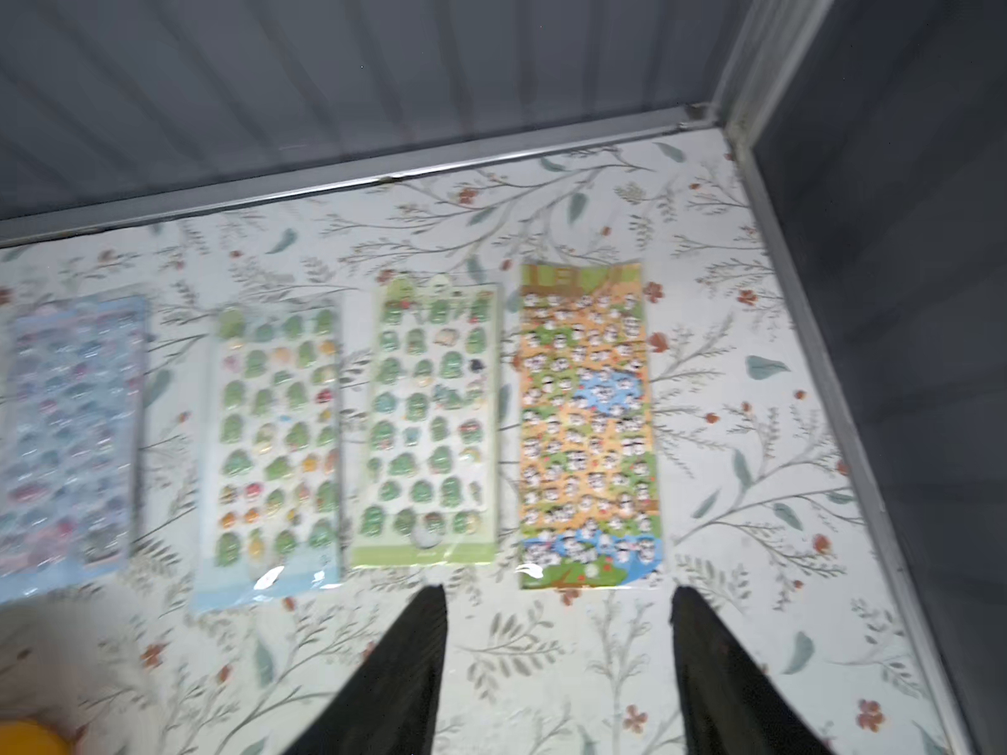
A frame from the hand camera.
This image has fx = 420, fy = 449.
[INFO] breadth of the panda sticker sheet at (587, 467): 9.5 centimetres.
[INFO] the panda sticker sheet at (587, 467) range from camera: 30.2 centimetres.
